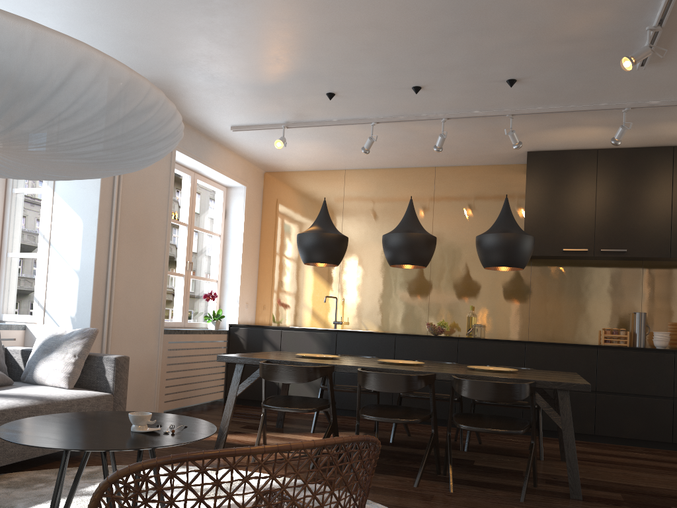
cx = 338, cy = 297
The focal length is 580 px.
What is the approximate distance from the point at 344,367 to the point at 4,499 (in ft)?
6.73

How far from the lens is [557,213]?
5745mm

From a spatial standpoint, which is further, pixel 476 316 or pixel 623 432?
pixel 476 316

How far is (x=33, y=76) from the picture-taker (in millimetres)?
1484

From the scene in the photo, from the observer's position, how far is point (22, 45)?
1.41 meters

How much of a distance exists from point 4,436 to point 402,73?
343 cm

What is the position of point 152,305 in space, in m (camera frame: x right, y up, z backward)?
(-1.67, -0.07, -5.23)

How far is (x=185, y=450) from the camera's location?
4.14 meters

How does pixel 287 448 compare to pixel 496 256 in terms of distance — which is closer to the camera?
pixel 287 448

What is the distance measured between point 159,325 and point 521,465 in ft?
10.9

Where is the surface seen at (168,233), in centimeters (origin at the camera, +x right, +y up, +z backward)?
(-157, 59, -539)

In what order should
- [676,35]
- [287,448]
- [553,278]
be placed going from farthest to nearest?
1. [553,278]
2. [676,35]
3. [287,448]

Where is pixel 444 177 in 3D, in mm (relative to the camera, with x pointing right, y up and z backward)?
(1195, 1355, -6585)

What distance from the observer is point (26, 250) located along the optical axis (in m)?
52.6

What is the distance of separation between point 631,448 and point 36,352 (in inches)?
192

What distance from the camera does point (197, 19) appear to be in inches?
143

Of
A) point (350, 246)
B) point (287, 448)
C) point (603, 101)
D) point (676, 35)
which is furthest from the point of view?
point (350, 246)

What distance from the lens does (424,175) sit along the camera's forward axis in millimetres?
6657

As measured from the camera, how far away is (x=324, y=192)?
702 centimetres

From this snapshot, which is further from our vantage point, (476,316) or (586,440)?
(476,316)

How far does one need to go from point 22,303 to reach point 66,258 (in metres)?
54.1

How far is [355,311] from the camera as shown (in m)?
6.82

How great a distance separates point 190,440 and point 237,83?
3.23 metres
